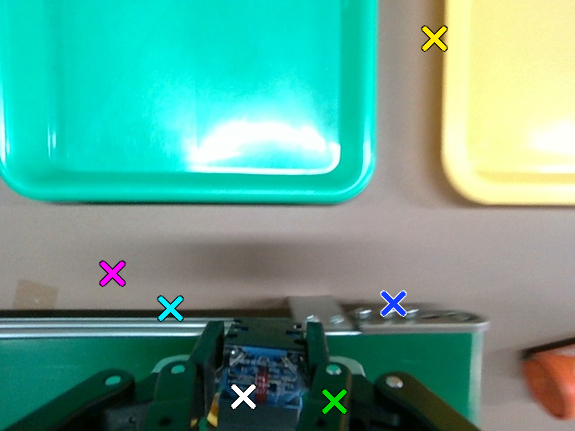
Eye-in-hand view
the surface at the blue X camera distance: 27.0 cm
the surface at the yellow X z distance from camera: 26.0 cm
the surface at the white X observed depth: 13.7 cm
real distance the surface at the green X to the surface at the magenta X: 21.8 cm
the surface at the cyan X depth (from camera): 26.2 cm
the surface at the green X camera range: 9.6 cm
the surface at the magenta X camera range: 25.9 cm
